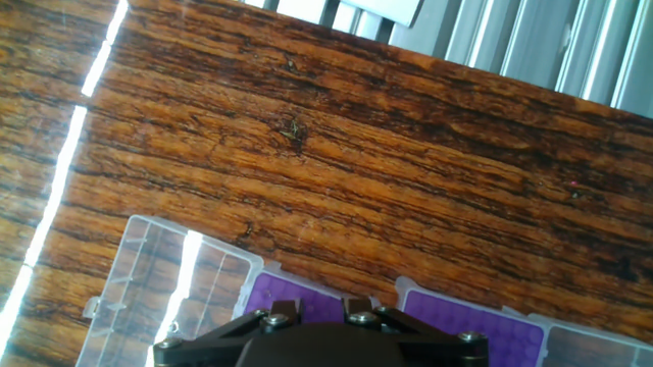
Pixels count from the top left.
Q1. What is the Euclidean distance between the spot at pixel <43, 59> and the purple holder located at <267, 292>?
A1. 22.4 centimetres

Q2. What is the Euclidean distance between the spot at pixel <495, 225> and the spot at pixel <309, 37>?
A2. 18.0 centimetres

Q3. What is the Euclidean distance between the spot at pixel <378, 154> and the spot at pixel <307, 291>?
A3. 10.5 centimetres

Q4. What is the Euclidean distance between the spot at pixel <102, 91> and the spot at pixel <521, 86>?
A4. 28.5 centimetres

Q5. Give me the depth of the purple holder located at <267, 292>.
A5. 26.5 centimetres

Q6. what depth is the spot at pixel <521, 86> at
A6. 31.4 centimetres

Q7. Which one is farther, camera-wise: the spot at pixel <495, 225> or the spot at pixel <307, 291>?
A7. The spot at pixel <495, 225>

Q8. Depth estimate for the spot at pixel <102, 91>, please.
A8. 31.6 centimetres

